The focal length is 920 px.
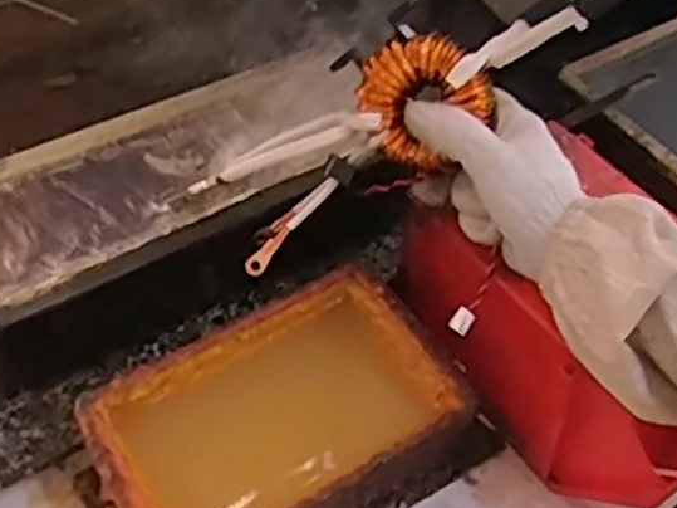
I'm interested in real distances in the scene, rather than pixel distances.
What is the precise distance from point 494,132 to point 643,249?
11.5cm

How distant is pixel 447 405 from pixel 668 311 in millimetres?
151

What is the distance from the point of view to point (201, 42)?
2.446 feet

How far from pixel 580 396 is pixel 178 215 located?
28.5cm

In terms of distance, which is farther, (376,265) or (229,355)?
(376,265)

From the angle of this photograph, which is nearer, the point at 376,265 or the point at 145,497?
the point at 145,497

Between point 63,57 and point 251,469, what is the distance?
46.2 centimetres

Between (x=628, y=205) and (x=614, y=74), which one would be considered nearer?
(x=628, y=205)

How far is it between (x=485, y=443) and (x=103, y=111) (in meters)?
0.451

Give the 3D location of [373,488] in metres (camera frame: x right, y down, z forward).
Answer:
(0.021, 0.133, 0.533)

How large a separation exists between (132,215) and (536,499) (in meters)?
0.315

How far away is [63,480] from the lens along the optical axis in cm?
57.7

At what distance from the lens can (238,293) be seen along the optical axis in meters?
0.658

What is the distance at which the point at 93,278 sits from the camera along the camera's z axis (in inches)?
22.59

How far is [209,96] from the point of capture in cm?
68.7

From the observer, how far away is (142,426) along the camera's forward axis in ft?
1.814

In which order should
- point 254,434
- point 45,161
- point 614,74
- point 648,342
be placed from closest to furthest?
point 648,342 < point 254,434 < point 45,161 < point 614,74

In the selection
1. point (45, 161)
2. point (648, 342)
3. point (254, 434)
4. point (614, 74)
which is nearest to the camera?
point (648, 342)

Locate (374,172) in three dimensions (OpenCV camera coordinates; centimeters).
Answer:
(2.3, -5.0, 56.4)

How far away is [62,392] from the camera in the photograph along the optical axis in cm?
61.5

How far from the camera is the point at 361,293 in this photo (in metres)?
0.600

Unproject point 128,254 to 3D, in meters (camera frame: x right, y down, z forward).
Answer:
(-0.130, 0.000, 0.583)

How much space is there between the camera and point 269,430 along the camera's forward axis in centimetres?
57.3
